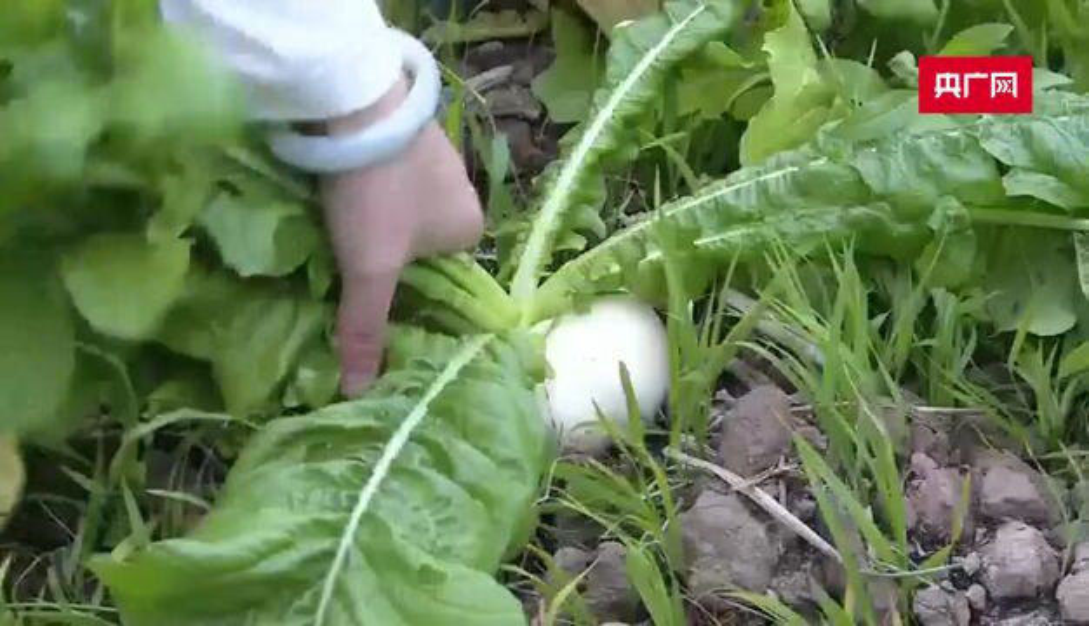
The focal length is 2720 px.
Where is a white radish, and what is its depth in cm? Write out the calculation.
Position in the image: (599, 369)
Edges: (562, 447), (639, 301)
Span in the image = √((639 − 562)² + (447 − 301)²) = 165 px
True span ≈ 8.4 cm
Depth = focal length × true span / span in the image = 2720 × 8.4 / 165 = 138.5 cm
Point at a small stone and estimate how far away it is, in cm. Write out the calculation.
Position in the image: (726, 548)
Edges: (708, 489), (728, 607)
Span in the image = √((728 − 708)² + (607 − 489)²) = 120 px
True span ≈ 5.7 cm
Depth = focal length × true span / span in the image = 2720 × 5.7 / 120 = 129.2 cm
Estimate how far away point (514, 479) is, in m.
1.26
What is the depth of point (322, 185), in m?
1.31
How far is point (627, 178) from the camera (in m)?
1.53
